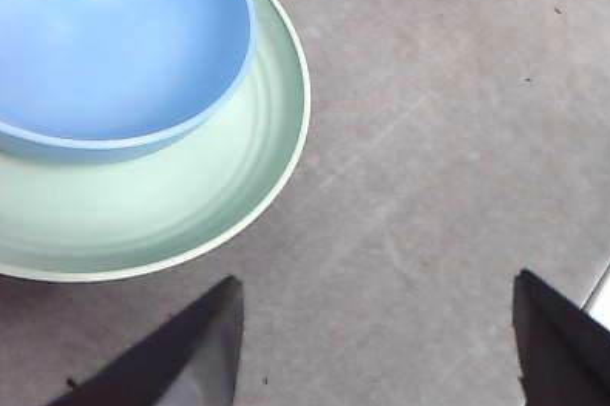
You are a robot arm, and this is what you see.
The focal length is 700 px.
Ignoring sideways offset, the bowl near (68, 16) is ahead of the fingertips along the approach axis by 20 cm.
Depth aside, aligning with the bowl needs a move of 14 cm to the left and 1 cm up.
